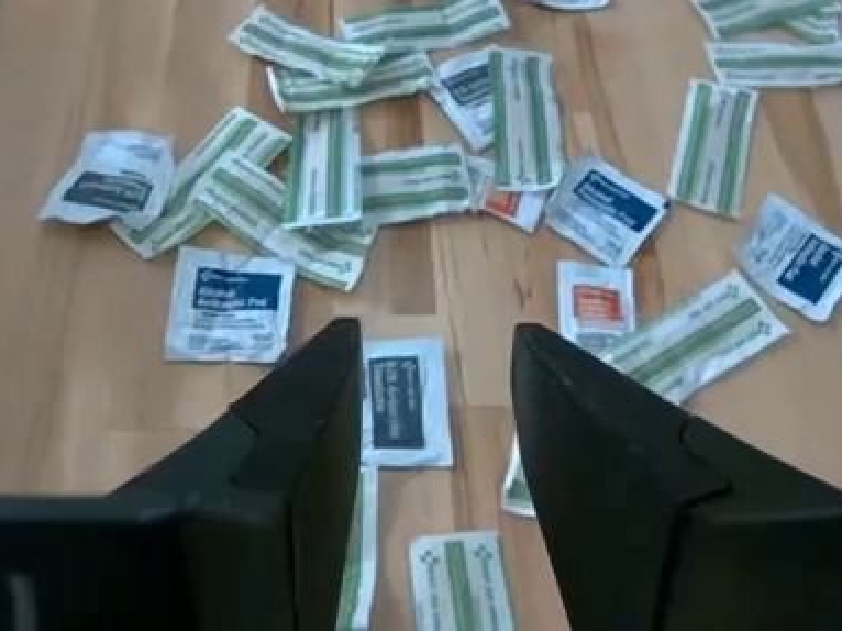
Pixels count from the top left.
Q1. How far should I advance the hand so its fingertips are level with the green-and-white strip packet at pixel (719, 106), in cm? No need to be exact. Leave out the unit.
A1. 28

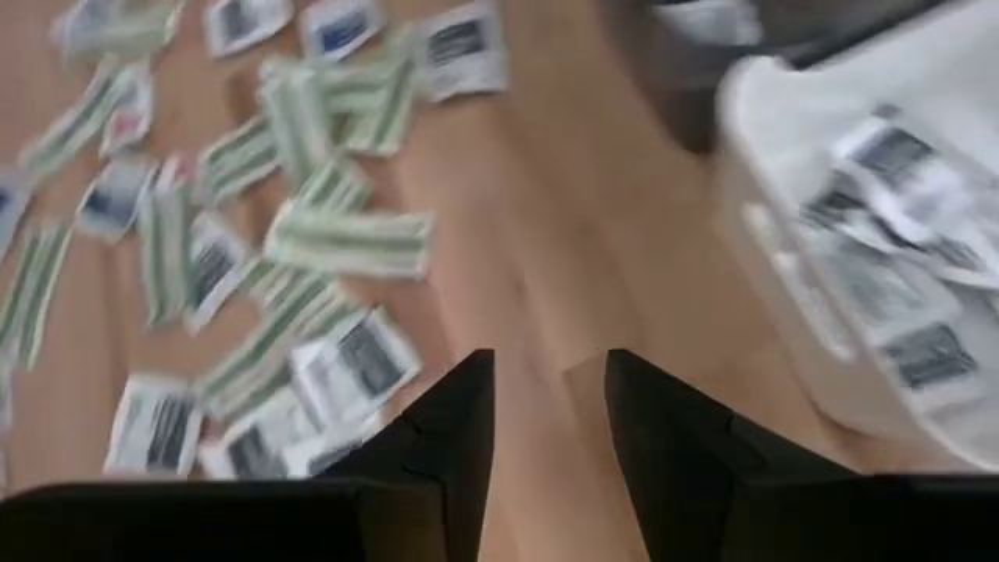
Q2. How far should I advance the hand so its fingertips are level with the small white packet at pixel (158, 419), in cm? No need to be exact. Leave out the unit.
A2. 12

